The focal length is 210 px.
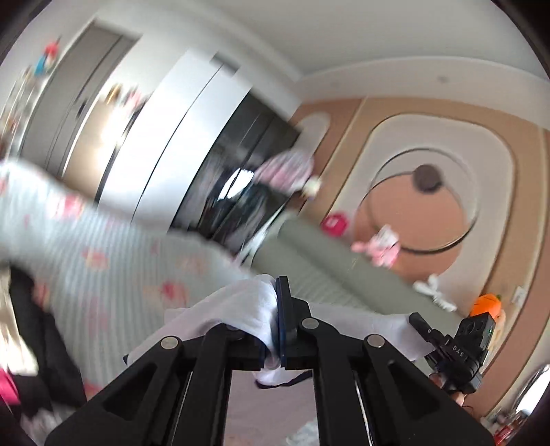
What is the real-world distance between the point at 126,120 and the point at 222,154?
1.031 m

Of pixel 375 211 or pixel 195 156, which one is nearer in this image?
pixel 375 211

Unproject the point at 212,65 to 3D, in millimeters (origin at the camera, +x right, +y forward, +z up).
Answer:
(-540, 1518, 1537)

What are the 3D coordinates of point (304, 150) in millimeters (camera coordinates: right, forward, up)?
(341, 1936, 751)

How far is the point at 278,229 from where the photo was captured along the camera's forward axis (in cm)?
169.1

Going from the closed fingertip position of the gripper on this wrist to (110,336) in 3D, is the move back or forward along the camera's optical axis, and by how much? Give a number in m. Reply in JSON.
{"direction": "forward", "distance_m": 0.273}

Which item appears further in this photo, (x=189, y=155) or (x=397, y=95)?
(x=189, y=155)

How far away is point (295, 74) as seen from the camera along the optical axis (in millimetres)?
1944

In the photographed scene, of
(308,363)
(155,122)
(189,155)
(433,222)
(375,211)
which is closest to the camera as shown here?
(308,363)

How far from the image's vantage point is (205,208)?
2104mm

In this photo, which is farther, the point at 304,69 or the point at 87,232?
the point at 304,69

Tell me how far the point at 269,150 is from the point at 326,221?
117.3cm

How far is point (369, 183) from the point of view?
4.189 ft

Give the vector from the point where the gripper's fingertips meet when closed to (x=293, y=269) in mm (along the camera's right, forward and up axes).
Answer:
(156, 1212, -232)

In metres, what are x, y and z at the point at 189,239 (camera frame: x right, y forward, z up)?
(-0.466, 1.171, -0.068)

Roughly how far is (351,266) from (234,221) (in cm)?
150.1

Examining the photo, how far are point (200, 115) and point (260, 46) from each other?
42.36 inches

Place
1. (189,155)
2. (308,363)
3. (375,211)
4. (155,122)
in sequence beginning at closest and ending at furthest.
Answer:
(308,363), (375,211), (155,122), (189,155)

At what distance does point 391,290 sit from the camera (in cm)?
87.3

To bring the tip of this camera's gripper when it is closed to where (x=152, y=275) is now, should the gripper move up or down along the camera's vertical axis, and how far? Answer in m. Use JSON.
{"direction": "down", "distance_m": 0.165}

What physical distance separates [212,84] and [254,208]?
1.416m

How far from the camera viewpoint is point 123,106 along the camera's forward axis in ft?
4.488

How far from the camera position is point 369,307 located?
0.933 m

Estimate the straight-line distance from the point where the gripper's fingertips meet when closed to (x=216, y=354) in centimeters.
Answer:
7.1

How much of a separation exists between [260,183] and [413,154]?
1.602 m

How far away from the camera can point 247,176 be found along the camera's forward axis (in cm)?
220.1

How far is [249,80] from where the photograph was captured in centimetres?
183.9
